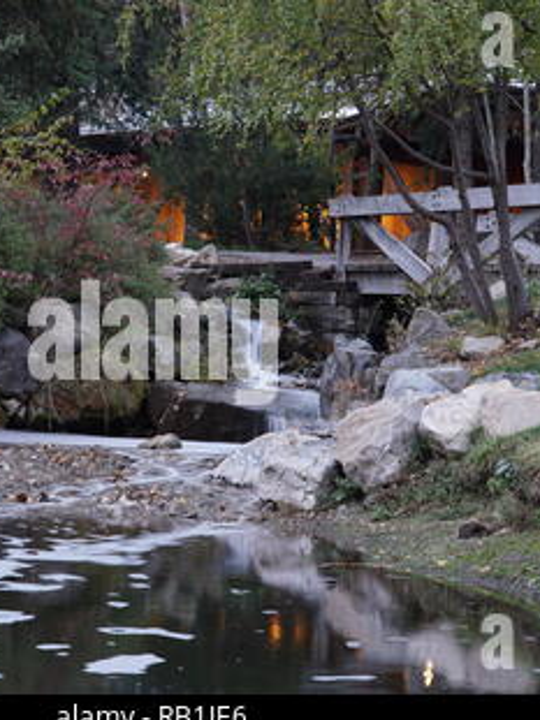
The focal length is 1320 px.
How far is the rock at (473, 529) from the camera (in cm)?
953.1
